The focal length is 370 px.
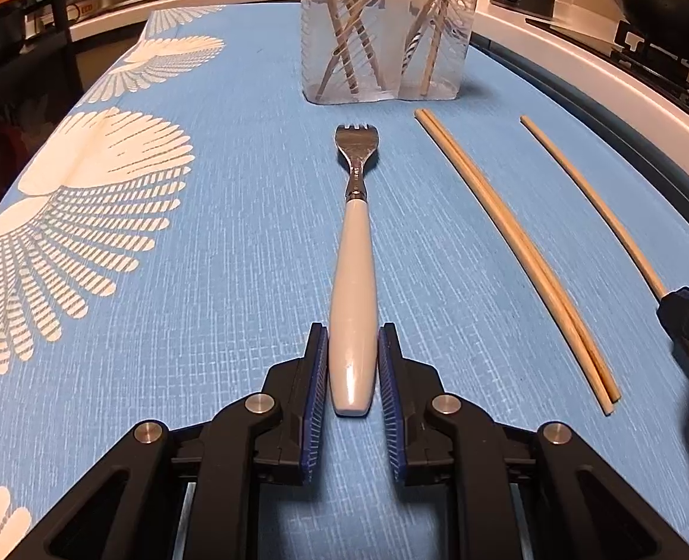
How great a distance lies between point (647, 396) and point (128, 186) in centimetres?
29.3

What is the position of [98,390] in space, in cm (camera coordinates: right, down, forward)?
(-9.2, 4.4, 11.1)

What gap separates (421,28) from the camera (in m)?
0.236

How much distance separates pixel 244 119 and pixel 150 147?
0.073 meters

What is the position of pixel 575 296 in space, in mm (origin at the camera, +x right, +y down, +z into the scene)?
(109, 10, 148)

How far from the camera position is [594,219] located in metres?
0.184

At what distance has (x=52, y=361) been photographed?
0.375 ft

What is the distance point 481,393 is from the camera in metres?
0.119

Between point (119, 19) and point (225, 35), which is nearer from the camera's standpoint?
point (225, 35)

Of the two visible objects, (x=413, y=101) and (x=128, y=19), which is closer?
(x=413, y=101)

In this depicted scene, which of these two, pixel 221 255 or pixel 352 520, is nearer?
pixel 352 520

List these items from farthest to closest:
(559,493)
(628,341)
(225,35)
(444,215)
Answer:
1. (225,35)
2. (444,215)
3. (628,341)
4. (559,493)

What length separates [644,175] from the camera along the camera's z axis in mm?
248

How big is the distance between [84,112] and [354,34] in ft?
0.852

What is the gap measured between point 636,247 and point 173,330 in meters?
0.247

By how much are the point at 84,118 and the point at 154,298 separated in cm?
23.9

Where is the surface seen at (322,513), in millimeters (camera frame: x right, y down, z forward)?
(-7, 70, 94)

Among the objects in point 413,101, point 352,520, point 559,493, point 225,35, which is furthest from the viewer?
point 225,35

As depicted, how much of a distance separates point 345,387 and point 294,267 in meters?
0.062

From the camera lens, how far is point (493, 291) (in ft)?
0.487

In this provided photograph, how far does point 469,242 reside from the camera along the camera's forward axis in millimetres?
167

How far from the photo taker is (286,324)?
138 millimetres

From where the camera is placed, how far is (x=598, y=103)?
0.290 metres
